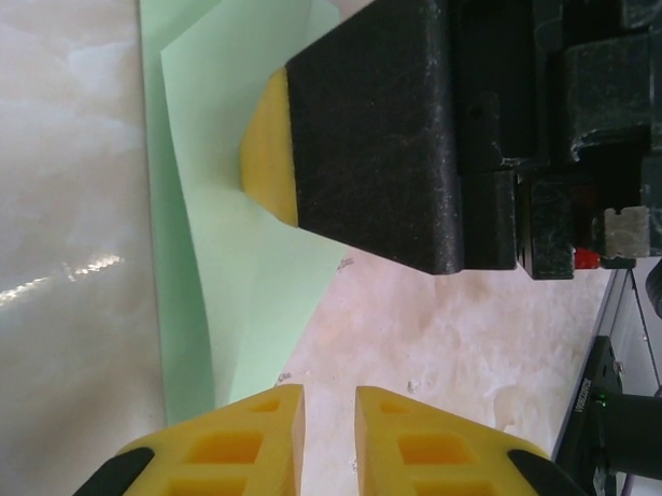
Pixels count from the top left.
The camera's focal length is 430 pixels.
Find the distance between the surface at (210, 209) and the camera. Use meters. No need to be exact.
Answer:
It's 0.13 m away.
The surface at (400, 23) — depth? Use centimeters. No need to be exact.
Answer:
The surface at (400, 23) sits about 7 cm away.
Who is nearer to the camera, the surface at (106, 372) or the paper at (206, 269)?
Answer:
Going with the surface at (106, 372).
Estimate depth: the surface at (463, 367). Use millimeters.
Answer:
About 233 mm from the camera.
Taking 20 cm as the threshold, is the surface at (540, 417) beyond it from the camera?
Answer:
Yep
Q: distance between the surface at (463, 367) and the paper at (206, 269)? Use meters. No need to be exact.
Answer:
Roughly 0.16 m.
